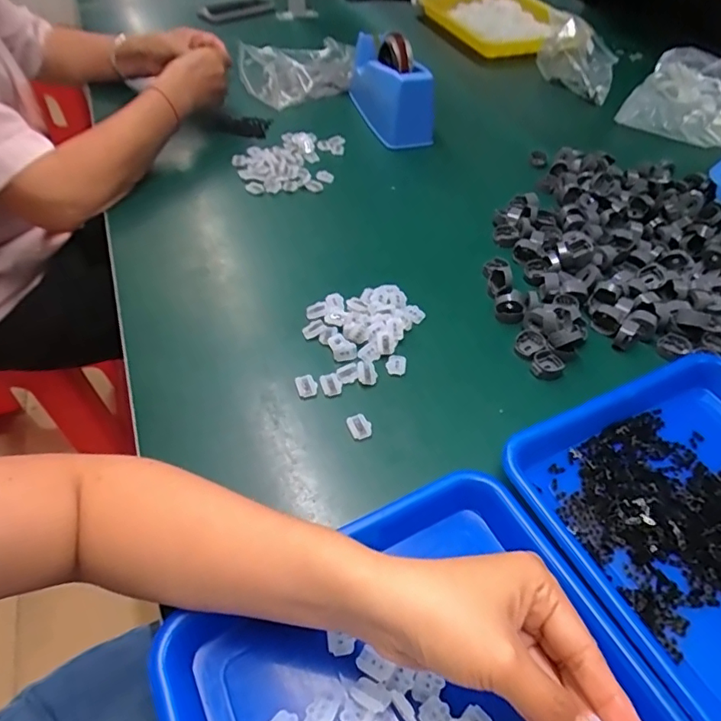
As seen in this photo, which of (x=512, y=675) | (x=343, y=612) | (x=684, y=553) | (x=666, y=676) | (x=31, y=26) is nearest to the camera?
(x=512, y=675)

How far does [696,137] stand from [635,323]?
480 millimetres

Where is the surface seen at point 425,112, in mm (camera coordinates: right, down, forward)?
(87, -333, 692)

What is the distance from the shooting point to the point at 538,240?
565 millimetres

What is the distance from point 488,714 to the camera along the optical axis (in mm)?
291

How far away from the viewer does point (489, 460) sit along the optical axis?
421mm

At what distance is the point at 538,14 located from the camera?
105.1cm

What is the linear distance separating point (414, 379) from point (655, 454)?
201 mm

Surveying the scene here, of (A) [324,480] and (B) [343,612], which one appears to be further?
(A) [324,480]

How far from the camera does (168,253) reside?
558mm

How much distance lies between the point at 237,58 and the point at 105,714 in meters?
0.85

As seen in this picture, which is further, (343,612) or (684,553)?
(684,553)

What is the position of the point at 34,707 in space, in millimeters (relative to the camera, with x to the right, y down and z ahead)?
(-261, 278, 412)

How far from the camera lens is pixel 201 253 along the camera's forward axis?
564mm

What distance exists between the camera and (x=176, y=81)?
25.79 inches

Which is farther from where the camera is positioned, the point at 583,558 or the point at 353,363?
the point at 353,363

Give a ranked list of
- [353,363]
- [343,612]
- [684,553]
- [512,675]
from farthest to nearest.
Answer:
[353,363] > [684,553] > [343,612] > [512,675]

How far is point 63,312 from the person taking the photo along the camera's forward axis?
2.175 feet

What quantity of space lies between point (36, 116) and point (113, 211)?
290mm

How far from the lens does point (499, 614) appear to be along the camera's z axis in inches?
9.15

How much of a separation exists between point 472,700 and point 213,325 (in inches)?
14.88

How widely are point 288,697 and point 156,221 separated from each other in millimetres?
515

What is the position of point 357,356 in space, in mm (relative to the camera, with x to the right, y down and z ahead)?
(-2, -4, 467)
